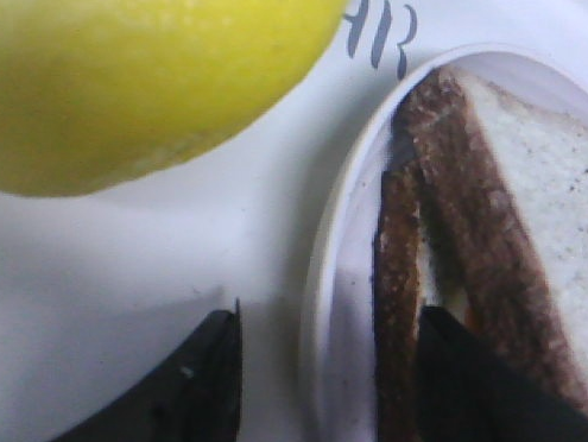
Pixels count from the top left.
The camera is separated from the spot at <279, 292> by 15 centimeters.
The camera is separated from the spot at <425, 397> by 11 centimeters.
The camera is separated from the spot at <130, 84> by 8 centimeters.
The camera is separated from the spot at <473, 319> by 14 centimeters.
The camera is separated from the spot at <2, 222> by 11 centimeters.
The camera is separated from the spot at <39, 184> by 10 centimeters.
